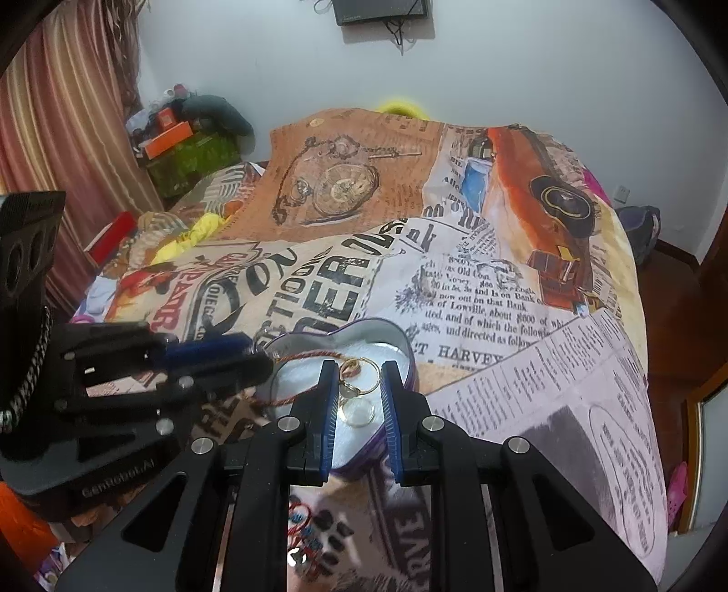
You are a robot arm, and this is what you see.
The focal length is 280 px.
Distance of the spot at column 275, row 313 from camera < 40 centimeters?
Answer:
Yep
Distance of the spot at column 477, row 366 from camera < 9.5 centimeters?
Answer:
Nope
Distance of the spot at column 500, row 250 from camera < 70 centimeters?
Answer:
Yep
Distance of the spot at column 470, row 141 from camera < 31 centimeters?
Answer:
Nope
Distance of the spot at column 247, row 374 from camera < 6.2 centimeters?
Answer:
Nope
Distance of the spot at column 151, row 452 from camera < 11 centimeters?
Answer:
Yep
